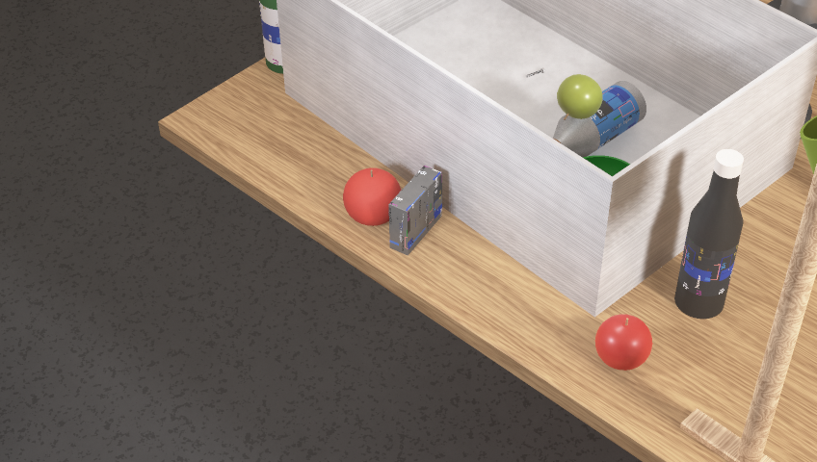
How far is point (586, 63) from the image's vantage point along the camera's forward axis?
194.0 cm

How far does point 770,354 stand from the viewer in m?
1.29

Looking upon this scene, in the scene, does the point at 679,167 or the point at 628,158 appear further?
the point at 628,158

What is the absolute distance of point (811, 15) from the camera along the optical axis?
167.8 centimetres

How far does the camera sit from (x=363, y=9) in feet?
6.28

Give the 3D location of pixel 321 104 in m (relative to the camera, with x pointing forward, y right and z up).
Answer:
(1.836, -0.123, 0.178)

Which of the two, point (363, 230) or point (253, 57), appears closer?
point (363, 230)

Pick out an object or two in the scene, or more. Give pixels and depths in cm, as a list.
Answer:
- box (415,210): 162.5 cm

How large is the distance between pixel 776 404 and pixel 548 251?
35.7cm

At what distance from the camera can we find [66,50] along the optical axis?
3.07 m

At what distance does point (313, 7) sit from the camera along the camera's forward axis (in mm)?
1723

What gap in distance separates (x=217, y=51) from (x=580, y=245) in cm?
172.0

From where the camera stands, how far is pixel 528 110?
1861 millimetres

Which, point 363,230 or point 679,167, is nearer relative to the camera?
point 679,167

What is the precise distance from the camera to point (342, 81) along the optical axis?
1.76 meters

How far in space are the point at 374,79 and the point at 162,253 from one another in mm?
1017

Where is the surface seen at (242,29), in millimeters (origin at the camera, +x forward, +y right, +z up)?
(3124, -398, 483)

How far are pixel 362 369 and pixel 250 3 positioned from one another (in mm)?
1205
